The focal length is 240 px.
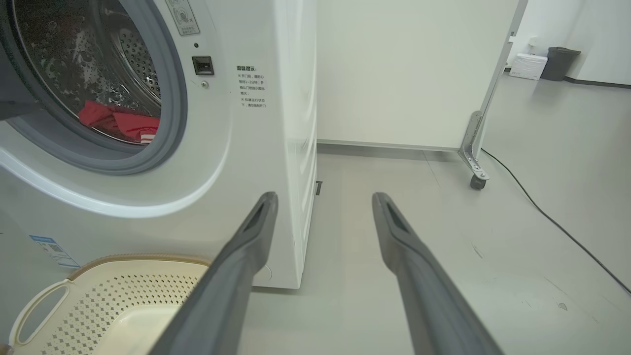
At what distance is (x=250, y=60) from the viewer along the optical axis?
25.6cm

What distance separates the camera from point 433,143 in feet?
3.006

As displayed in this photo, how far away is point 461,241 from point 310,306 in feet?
1.457

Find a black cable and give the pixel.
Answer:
(542,212)

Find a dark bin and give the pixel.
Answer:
[559,62]

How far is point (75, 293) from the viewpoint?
398 millimetres

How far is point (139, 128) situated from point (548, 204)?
44.96 inches

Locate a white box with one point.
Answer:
(528, 65)

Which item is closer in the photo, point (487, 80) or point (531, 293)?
point (531, 293)

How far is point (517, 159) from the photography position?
1.008 m

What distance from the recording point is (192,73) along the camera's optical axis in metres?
0.281

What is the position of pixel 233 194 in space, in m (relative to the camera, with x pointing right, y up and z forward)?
(-0.124, 0.002, 0.364)

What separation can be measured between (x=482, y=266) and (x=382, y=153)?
614mm

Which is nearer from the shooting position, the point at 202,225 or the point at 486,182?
the point at 202,225

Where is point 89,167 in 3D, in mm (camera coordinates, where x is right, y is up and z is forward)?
(-357, 45, 368)

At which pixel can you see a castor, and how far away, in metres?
(475, 182), 0.821 metres

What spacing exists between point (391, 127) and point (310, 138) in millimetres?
435

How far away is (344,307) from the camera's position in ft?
1.642

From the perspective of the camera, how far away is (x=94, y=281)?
0.423m

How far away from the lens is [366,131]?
3.009 ft

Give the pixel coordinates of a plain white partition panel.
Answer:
[409,69]

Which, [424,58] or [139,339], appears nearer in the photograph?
[139,339]

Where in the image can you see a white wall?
(606, 40)
